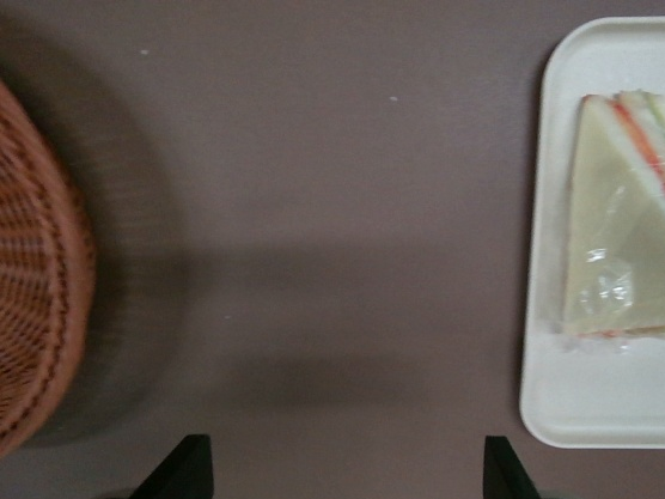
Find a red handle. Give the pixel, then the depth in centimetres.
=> This photo doesn't show any red handle.
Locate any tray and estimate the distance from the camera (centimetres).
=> 621,408, 32.1cm
